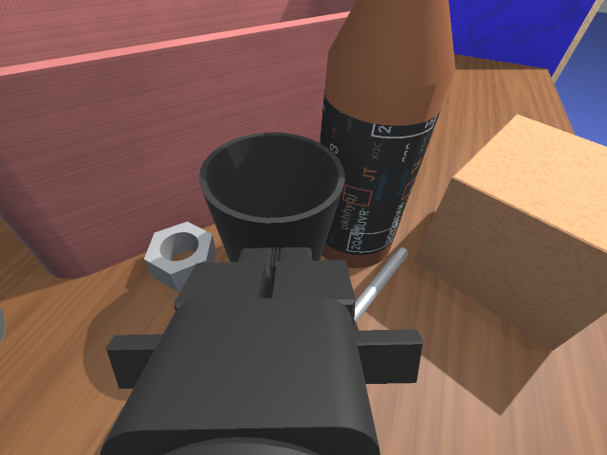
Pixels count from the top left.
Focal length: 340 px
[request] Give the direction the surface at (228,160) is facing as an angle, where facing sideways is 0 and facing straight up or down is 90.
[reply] 7°
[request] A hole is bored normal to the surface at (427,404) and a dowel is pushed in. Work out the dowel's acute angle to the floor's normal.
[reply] 0°
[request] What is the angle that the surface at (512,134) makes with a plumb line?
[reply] 90°
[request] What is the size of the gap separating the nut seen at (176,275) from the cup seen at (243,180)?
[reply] 1.7 centimeters
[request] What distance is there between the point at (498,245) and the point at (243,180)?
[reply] 14.9 centimeters
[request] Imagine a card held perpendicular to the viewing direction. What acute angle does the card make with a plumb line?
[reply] 47°
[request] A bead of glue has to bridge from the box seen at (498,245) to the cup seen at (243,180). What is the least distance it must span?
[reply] 6.7 centimeters
